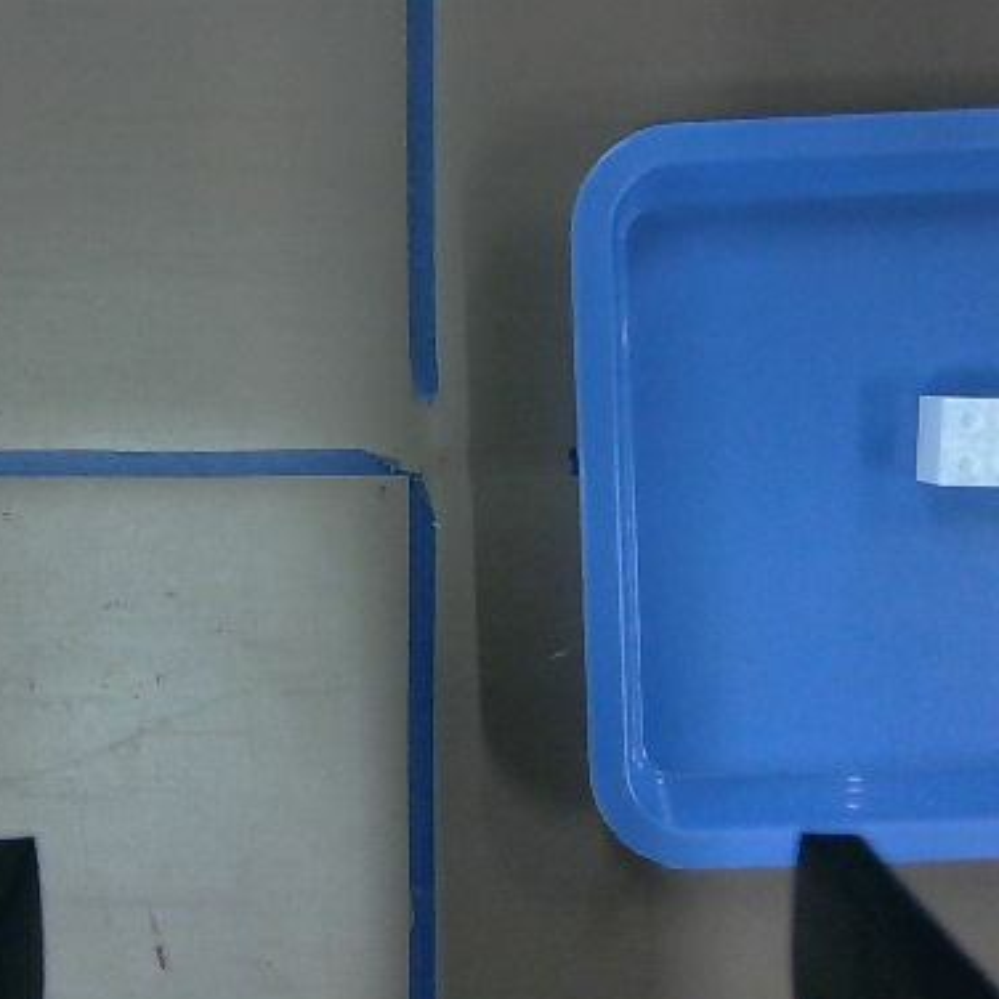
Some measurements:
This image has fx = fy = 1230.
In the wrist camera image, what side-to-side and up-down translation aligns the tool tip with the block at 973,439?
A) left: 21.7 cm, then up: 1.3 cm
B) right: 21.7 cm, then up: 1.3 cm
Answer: B) right: 21.7 cm, then up: 1.3 cm
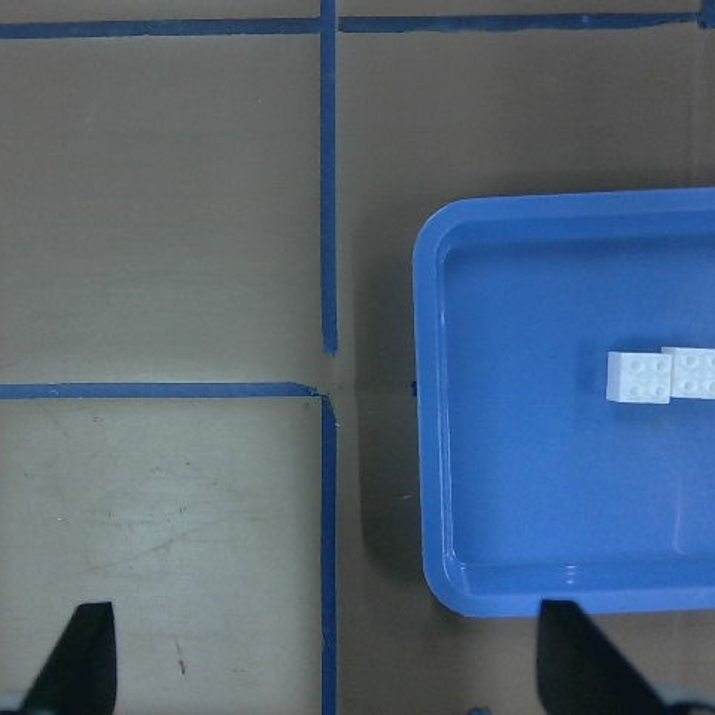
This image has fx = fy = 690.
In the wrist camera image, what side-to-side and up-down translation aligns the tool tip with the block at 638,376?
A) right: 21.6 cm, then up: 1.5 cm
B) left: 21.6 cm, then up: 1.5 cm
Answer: A) right: 21.6 cm, then up: 1.5 cm
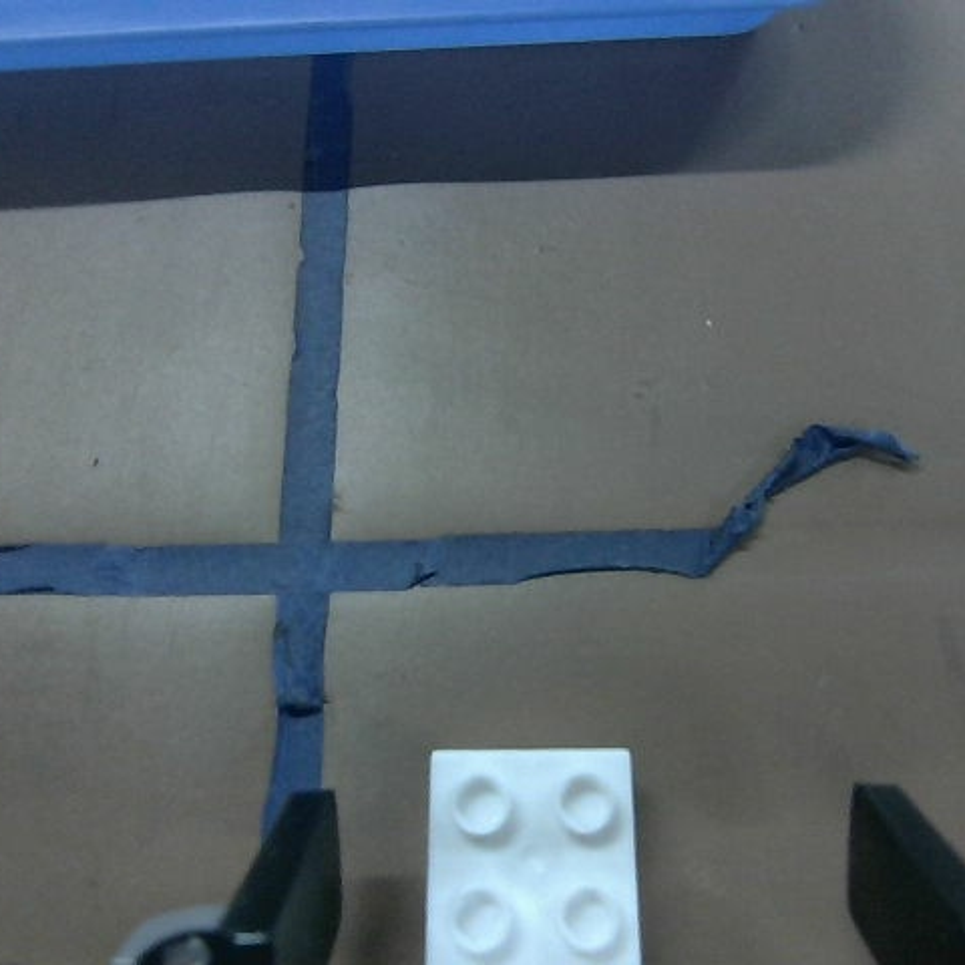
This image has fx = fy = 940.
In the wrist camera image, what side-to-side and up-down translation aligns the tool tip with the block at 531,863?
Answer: left: 1.0 cm, then down: 0.1 cm
